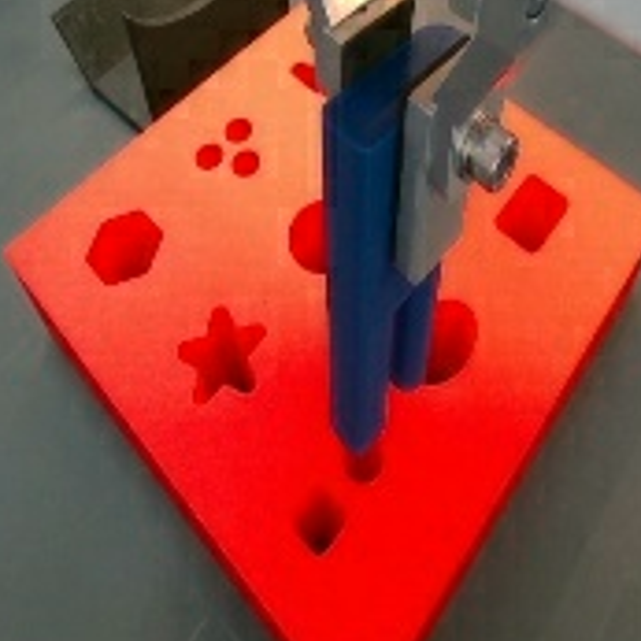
(1) Depth-wise, how much farther is the spot at pixel (1, 253) than the star near (227, 346)? [centimeters] Just the number.
Solution: 8.1
(2) Order the hexagon near (131, 235) and the spot at pixel (368, 361) by distance to the camera: which is closest?
Solution: spot at pixel (368, 361)
(3) Report the depth value at the spot at pixel (450, 416). [centimeters] Just the number.
Solution: 23.3
(4) Which would the camera see as farther away: the spot at pixel (150, 487) or the spot at pixel (357, 413)?
Solution: spot at pixel (150, 487)
(5) What's the z-distance of the spot at pixel (283, 120) from the camera? [centimeters] Just the number.
Solution: 31.5
